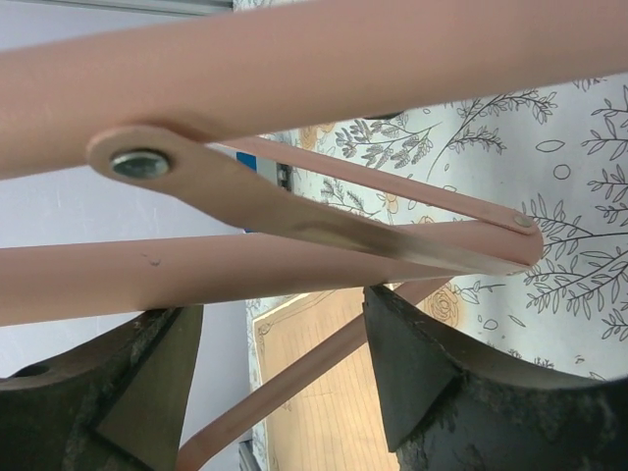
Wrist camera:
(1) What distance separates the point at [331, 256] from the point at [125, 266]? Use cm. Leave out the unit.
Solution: 5.4
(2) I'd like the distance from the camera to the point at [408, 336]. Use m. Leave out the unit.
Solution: 0.097
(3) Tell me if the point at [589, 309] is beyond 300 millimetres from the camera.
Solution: no
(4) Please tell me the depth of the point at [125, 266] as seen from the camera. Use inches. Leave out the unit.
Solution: 4.0
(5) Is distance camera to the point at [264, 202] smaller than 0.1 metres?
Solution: yes
